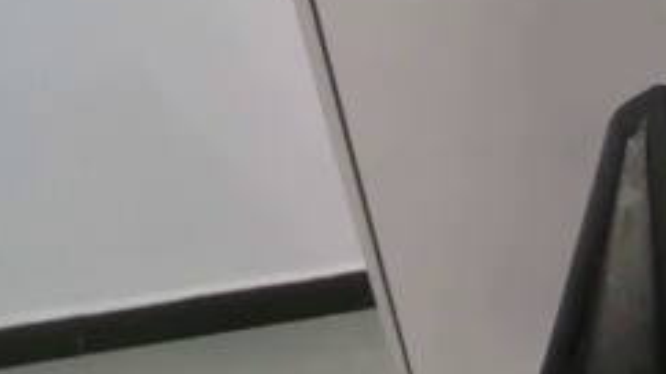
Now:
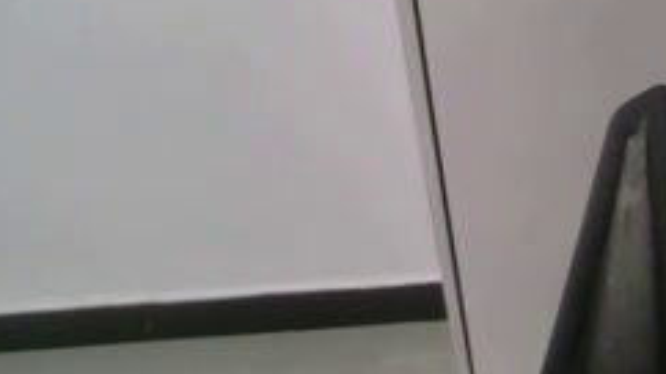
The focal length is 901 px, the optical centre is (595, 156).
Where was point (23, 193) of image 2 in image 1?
out of view
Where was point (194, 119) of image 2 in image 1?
[106, 123]
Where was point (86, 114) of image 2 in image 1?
out of view
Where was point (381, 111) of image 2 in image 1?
[294, 101]
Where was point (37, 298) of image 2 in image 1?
out of view
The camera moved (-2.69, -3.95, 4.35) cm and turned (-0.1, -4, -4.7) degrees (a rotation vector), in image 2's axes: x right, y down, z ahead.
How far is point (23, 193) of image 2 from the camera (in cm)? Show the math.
Match in image 1: out of view, so can't triangulate
Depth by eye ≈ 105.9 cm
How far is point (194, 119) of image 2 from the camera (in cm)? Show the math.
Match in image 1: (106, 123)
Lens distortion: small
Corrected for the turn = (106, 123) rotated by (0.1, 4, 4.7) degrees = (189, 86)
Parallax in y = 86 - 119 = -33 px
Pixels from centre = 86 - 156 = -70 px
Depth = (focal length × move down - pixels from centre × move ahead) / parallax = (901 × (-3.95) - (-70) × 4.35) / (-33) = (-3558.95 - (-304.5)) / (-33) = -3254.45 / (-33) = 98.6 cm
